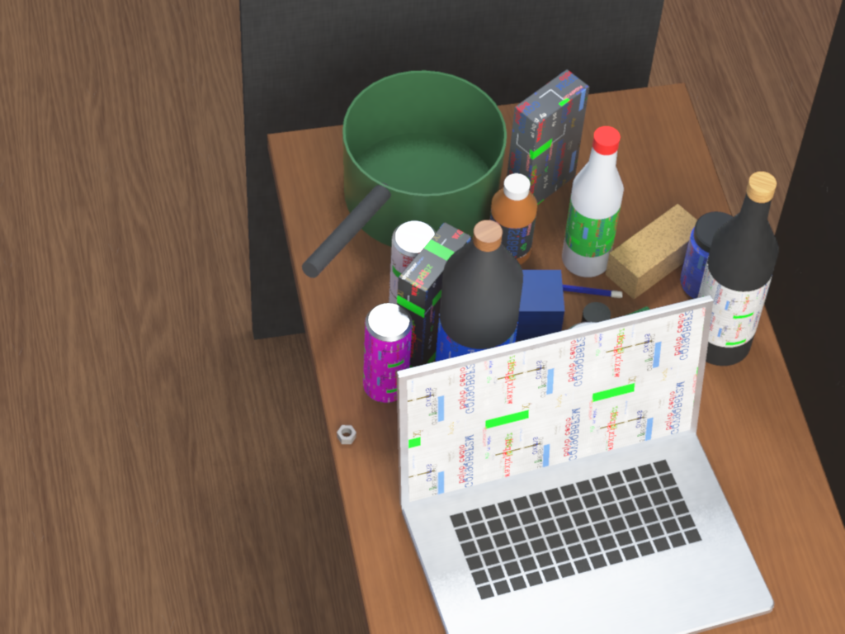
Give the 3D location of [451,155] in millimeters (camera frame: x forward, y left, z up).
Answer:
(2716, -37, 206)

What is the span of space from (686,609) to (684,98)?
2.495ft

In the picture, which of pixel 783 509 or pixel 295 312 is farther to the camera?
pixel 295 312

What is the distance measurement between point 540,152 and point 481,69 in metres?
0.379

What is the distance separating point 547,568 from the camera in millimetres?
2363

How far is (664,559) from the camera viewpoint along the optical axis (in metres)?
2.377

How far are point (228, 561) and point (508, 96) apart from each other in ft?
2.596

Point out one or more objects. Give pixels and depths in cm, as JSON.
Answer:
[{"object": "box", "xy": [549, 134], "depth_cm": 257.4}]

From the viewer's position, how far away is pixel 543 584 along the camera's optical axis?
7.715 feet

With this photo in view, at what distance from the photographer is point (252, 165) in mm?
3002

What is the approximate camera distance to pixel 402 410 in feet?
7.491

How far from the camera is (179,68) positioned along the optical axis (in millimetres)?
3673

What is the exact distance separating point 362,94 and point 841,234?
0.708m

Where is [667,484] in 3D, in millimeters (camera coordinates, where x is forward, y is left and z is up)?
(2433, -281, -191)

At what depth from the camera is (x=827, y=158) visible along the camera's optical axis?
2893 mm

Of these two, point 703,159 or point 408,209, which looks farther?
point 703,159

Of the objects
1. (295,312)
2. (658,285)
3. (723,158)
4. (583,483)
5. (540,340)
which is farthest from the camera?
(723,158)

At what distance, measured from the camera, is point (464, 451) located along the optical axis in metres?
2.364
